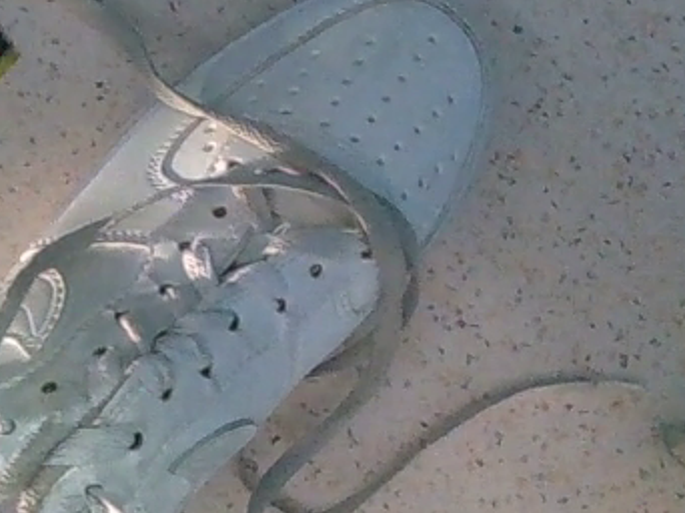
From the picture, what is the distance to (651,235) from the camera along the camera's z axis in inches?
11.54

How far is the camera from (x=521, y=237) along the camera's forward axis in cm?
28.6

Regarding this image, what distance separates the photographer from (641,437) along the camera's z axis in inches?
11.33

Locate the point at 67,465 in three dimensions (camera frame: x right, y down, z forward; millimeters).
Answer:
(-59, 45, 160)

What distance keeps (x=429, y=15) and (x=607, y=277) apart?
4.34 inches

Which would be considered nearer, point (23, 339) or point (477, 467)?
point (23, 339)

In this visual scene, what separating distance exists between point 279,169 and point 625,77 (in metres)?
0.152

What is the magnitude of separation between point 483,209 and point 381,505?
109mm

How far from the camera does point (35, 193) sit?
0.259m

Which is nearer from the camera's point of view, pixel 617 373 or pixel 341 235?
pixel 341 235

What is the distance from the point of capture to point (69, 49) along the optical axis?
26.5 cm

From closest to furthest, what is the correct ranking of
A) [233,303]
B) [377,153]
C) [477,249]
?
[233,303], [377,153], [477,249]

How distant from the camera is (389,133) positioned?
21.9cm

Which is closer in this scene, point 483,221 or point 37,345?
point 37,345

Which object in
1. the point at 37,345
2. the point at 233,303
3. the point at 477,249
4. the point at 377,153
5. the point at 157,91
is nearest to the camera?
the point at 37,345

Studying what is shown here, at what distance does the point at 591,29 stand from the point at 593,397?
0.426ft

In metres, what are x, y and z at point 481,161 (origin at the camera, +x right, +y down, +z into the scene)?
(0.048, -0.033, 0.285)

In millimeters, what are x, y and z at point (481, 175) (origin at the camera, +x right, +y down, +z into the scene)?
(48, -28, 285)

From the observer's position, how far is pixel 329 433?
0.270 m

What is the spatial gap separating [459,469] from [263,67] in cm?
15.1

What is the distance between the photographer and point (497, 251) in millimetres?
284

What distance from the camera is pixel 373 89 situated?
0.225 meters

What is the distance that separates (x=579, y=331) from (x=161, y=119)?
0.162 metres
